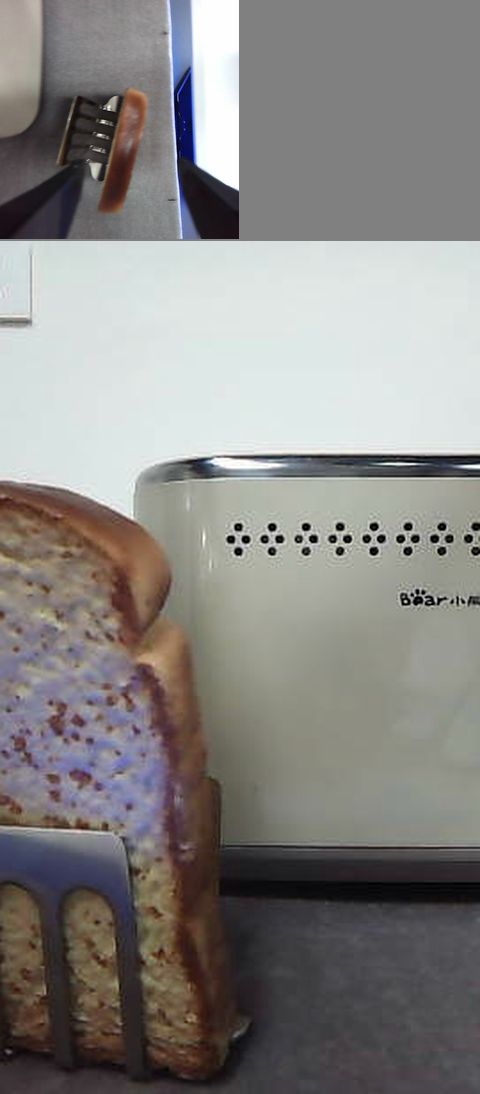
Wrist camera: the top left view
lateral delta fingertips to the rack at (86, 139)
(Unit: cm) left: 6.4 cm
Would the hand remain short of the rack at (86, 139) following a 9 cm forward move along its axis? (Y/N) Y
